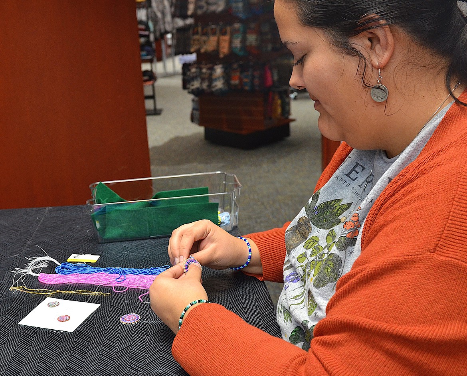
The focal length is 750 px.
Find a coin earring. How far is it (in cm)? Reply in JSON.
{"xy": [379, 90], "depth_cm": 100.7}
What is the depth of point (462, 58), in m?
1.00
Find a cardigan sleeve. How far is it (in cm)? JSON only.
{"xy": [271, 252], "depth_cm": 130.6}
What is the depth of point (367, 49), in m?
0.99
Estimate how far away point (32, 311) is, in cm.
117.5
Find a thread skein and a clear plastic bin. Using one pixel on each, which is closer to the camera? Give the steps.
Thread skein: pixel (100, 280), depth: about 126.6 cm
Clear plastic bin: pixel (159, 210), depth: about 142.1 cm
Comparison: 126.6 < 142.1
Closer to the camera: thread skein
